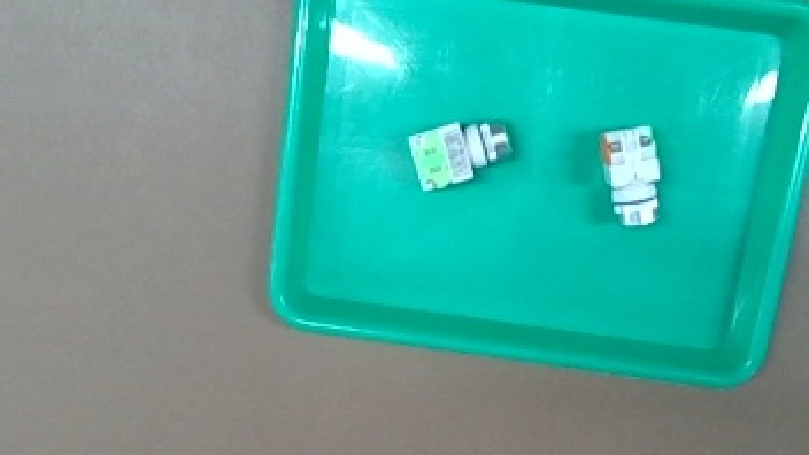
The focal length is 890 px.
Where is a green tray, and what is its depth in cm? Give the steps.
Pixel: (511, 263)
Endpoints: (286, 130), (801, 198)
Size in the image = sqrt((801 - 286)^2 + (198 - 130)^2) = 519 px
True size ≈ 33.7 cm
Depth = focal length * true size / size in the image = 890 * 33.7 / 519 = 57.8 cm
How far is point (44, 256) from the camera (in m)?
0.633
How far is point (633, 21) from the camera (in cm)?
57.4
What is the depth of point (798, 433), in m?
0.631
